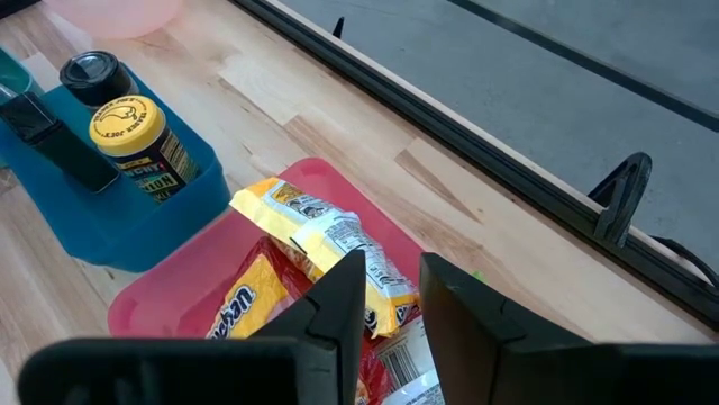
distance camera the yellow-and-white packet @ (326,243)
(1) 198 millimeters (2) 331 millimeters
Answer: 1
Left or right of the claw is the yellow-and-white packet @ (326,243)?
(1) right (2) left
Answer: 2
